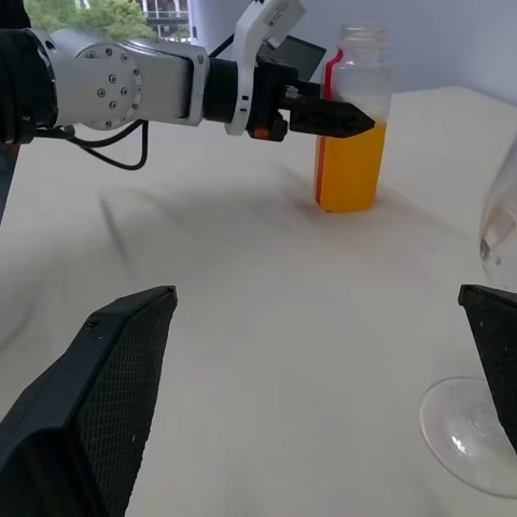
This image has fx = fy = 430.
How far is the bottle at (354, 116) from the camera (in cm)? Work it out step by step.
True span ≈ 16.4 cm
Edges: (346, 212), (362, 25)
Span in pixels = √((362 - 346)² + (212 - 25)²) = 188 px
Depth = focal length × true span / span in pixels = 430 × 16.4 / 188 = 37.5 cm
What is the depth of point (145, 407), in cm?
8.2
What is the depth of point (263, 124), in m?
0.363
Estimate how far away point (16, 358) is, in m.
0.265
